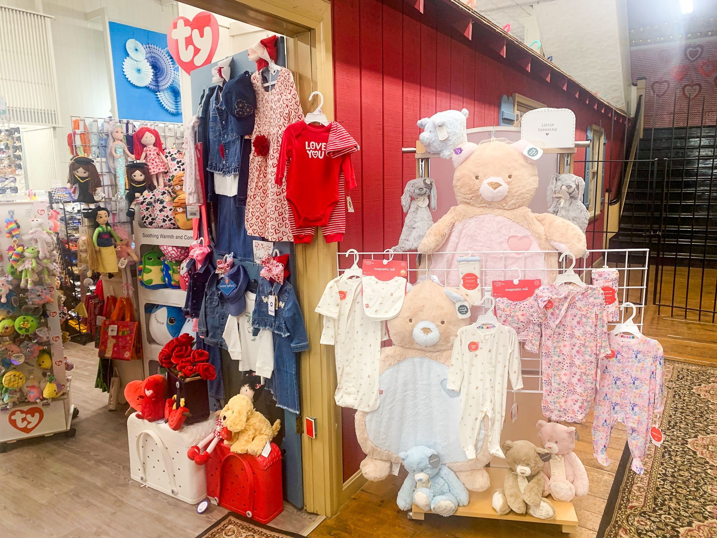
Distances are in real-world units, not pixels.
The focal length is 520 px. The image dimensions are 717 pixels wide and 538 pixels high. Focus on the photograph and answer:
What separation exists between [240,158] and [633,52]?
296 inches

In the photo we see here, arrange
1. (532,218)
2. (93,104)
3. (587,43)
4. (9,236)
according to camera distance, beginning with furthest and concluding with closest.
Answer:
(587,43), (93,104), (9,236), (532,218)

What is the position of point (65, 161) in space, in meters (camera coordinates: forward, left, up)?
(4.89, 2.77, 1.02)

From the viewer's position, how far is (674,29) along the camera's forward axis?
24.0ft

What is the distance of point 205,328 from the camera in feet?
8.17

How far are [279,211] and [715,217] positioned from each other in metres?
7.64

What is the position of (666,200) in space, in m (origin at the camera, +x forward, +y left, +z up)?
(8.25, -4.93, 1.10)

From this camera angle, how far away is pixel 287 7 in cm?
181

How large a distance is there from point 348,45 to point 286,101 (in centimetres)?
46

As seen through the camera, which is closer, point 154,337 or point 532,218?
point 532,218

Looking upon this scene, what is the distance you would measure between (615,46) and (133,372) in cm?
645

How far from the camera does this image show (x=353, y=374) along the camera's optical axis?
201 cm

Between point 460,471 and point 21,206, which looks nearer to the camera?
point 460,471

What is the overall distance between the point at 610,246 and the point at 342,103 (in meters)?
7.30

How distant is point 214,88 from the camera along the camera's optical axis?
2373 mm

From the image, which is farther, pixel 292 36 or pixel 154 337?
pixel 154 337

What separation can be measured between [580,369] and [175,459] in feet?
5.76

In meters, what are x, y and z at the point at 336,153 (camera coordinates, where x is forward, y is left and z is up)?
(1.97, 0.08, 0.44)

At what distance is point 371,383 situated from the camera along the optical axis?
1.97 metres

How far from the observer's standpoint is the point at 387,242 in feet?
8.77

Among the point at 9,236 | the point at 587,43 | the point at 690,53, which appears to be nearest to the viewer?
the point at 9,236

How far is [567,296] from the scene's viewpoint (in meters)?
1.72

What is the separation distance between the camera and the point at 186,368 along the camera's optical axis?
91.6 inches
